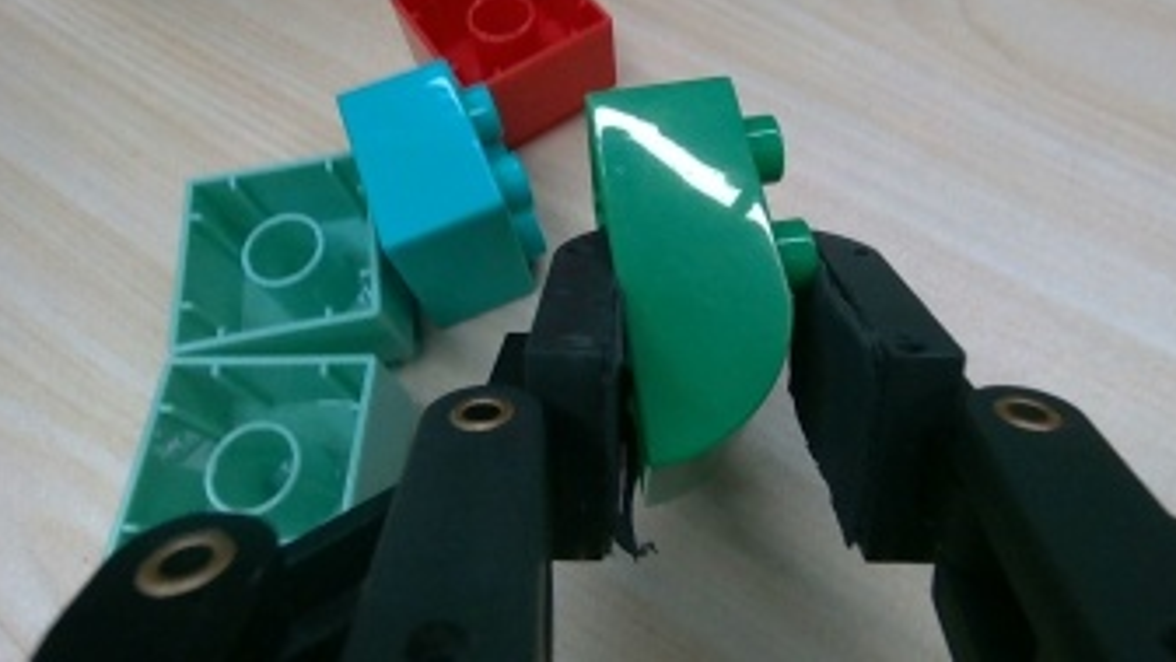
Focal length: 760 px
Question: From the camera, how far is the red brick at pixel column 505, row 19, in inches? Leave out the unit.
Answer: 6.0

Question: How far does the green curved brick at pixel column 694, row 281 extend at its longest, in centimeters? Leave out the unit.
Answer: 4.0

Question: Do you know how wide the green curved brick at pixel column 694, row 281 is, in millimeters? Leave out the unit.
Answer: 24

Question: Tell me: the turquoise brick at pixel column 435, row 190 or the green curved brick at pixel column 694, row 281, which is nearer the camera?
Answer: green curved brick

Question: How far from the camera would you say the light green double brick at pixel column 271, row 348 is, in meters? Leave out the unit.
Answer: 0.118

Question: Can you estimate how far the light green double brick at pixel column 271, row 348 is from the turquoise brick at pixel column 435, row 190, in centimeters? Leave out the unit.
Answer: 3.6

